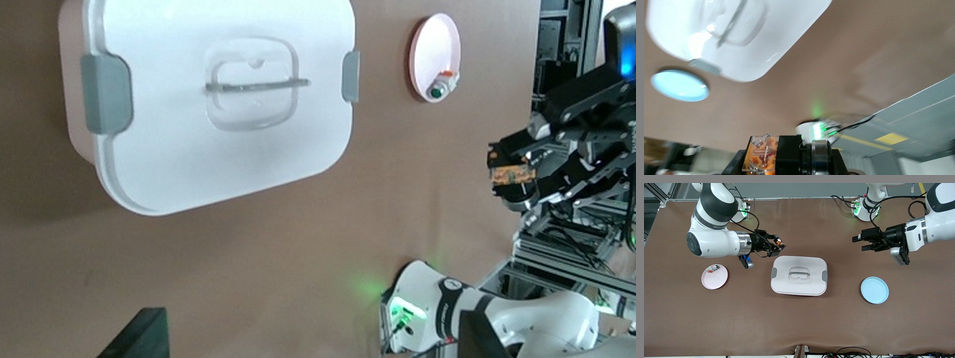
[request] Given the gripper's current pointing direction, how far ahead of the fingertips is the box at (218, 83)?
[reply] 32.8 centimeters.
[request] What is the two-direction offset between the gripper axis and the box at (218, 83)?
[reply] Left: 11.2 centimeters, up: 10.0 centimeters.
